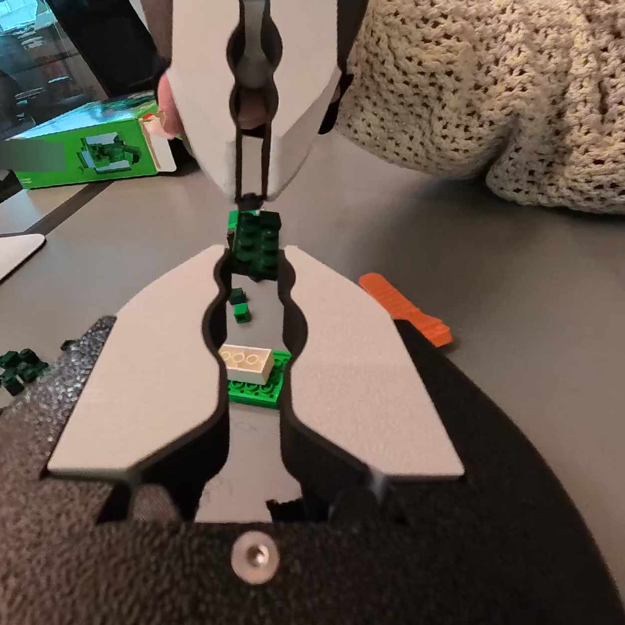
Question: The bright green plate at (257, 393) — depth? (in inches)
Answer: ~8.0 inches

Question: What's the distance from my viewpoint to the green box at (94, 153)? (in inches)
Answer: ~19.4 inches

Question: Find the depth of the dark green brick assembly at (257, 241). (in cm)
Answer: ~13.8 centimeters

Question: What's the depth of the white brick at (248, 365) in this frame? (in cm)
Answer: ~20.5 centimeters

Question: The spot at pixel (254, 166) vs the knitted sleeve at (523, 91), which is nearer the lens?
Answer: the knitted sleeve at (523, 91)

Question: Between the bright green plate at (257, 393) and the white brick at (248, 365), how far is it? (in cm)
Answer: ~1.5 centimeters

